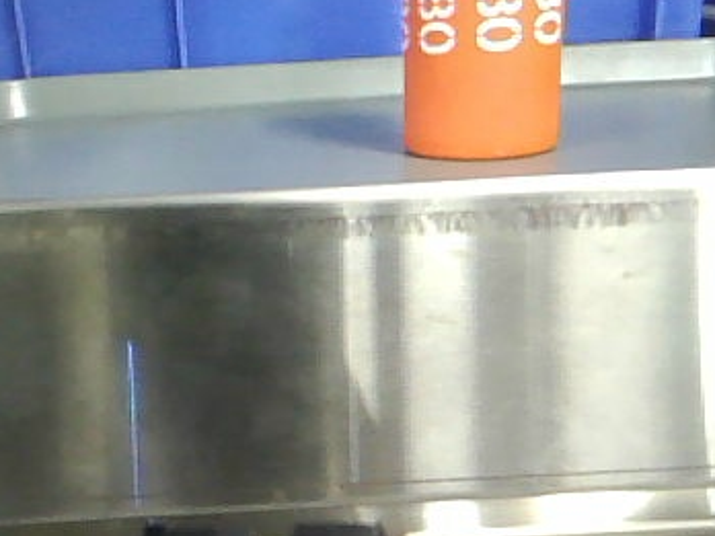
(1) Find an orange capacitor. Give the pixel, then the depth in cm.
Solution: <485, 7>, 28.3 cm
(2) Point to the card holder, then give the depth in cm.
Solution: can't see any card holder
